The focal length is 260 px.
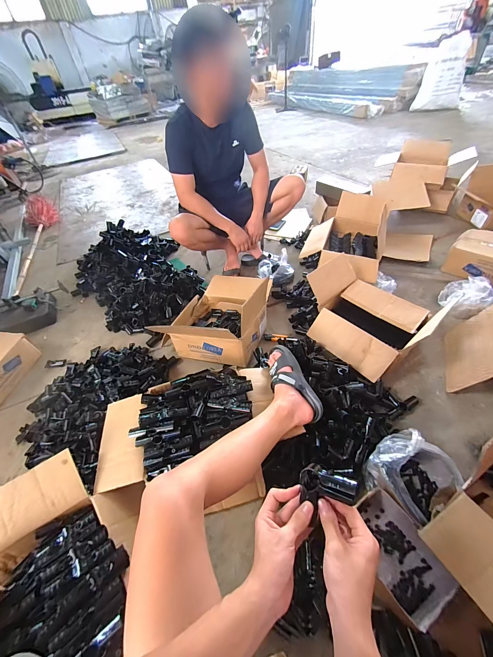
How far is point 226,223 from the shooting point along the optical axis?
54.01 inches

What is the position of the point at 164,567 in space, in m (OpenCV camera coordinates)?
(-0.139, 0.407, 0.446)

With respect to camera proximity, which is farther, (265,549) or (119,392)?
(119,392)

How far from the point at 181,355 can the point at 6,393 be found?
2.373 ft

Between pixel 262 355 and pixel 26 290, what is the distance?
160.0 cm

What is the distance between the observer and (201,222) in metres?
1.29

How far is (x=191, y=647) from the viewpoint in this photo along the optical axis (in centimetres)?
30.6

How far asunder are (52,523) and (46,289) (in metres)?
1.22

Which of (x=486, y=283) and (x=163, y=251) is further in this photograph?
(x=163, y=251)

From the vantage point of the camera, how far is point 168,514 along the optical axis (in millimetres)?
486

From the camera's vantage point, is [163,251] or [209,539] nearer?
[209,539]

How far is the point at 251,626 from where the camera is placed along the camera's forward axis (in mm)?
317

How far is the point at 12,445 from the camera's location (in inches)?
36.38

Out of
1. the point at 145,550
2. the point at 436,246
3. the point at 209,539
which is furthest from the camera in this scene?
the point at 436,246

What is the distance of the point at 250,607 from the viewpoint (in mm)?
325

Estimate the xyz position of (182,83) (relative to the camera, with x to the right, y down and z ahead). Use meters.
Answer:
(-0.259, -0.997, 1.068)

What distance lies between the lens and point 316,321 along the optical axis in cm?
104.9

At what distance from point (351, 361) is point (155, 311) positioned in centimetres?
89.5

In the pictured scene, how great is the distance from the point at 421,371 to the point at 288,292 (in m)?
0.68

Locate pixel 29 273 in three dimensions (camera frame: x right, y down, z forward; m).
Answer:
(-1.452, -0.371, 1.758)

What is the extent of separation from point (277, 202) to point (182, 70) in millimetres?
675

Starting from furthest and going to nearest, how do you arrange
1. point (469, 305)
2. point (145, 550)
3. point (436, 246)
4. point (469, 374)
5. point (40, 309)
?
point (436, 246)
point (40, 309)
point (469, 305)
point (469, 374)
point (145, 550)

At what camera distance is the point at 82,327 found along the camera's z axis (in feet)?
4.41
